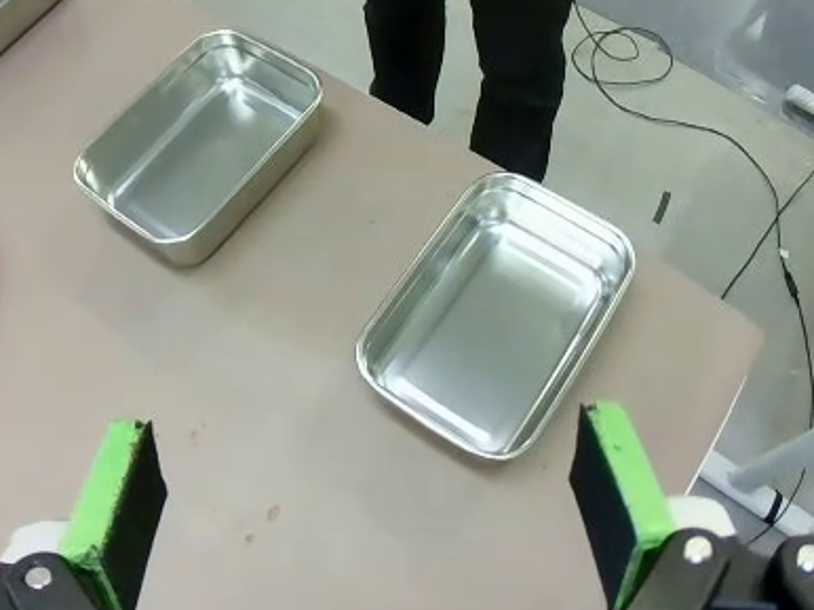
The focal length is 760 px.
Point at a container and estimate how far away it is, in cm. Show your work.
Position in the image: (492, 321)
Edge pixels: (415, 262), (580, 364)
Size in the image = sqrt((580 - 415)^2 + (364 - 262)^2) = 194 px
Actual size ≈ 13.1 cm
Depth = focal length * actual size / size in the image = 760 * 13.1 / 194 = 51.3 cm
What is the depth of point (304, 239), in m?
0.566
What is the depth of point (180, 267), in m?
0.561
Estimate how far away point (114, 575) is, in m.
0.101
